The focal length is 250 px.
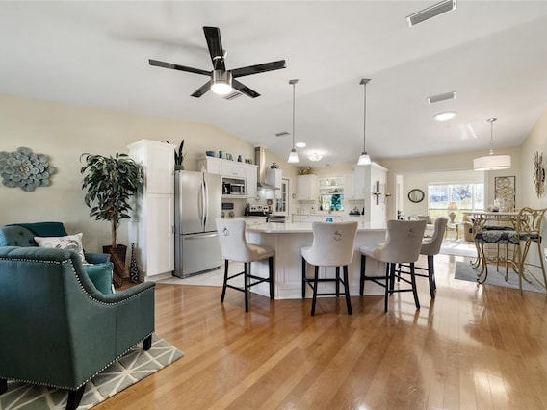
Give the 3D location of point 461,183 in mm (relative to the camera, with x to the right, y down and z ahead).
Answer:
(7063, -816, 9697)

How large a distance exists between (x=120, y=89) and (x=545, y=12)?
16.5 feet

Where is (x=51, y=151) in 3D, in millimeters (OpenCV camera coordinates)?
(-3330, -801, 3686)

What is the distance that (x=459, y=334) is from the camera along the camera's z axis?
2.51m

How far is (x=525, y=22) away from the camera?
106 inches

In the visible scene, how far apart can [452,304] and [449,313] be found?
33cm

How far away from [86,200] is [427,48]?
16.4 feet

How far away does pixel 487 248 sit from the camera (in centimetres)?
613

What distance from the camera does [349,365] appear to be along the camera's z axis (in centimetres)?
199

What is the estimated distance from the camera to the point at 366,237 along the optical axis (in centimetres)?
357

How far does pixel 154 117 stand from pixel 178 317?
3675 millimetres

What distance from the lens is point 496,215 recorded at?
14.0ft

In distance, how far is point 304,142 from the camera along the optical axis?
650 cm

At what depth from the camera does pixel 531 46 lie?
3020 mm

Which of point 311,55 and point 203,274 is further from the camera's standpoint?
point 203,274

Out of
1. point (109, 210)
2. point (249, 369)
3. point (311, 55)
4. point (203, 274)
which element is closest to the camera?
point (249, 369)

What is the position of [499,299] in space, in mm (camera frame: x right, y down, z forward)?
(2977, 1253, 3420)

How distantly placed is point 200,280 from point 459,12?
15.2 feet

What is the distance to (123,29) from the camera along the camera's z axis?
8.26 feet

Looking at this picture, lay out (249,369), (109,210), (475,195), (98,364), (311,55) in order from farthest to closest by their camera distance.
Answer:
1. (475,195)
2. (109,210)
3. (311,55)
4. (249,369)
5. (98,364)

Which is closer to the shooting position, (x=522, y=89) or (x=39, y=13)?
(x=39, y=13)

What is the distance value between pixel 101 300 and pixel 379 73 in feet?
13.5

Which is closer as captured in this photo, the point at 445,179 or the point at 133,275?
the point at 133,275
